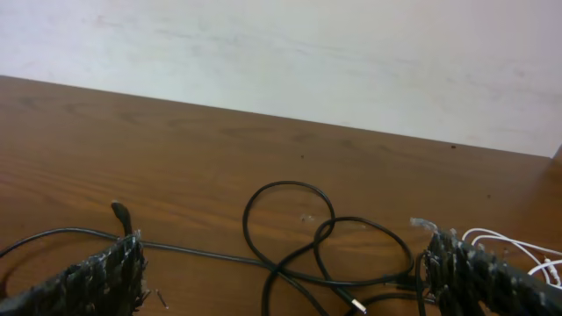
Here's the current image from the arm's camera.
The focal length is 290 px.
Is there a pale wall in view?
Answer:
Yes.
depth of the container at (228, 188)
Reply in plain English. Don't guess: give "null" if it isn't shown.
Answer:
null
